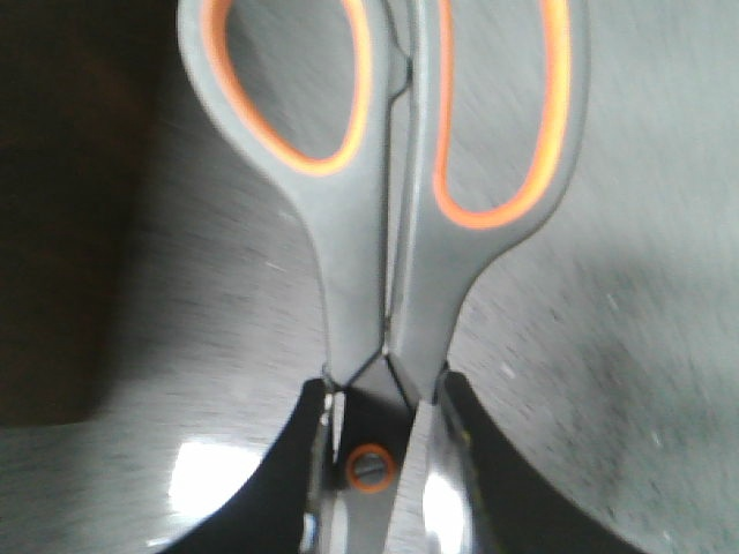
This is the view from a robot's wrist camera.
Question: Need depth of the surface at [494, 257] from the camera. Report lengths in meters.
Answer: 0.11m.

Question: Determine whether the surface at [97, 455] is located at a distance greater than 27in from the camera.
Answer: No.

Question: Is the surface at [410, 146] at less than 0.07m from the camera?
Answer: No.

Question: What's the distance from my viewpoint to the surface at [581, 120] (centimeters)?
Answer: 10cm.

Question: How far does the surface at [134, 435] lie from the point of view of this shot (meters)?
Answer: 0.28m.

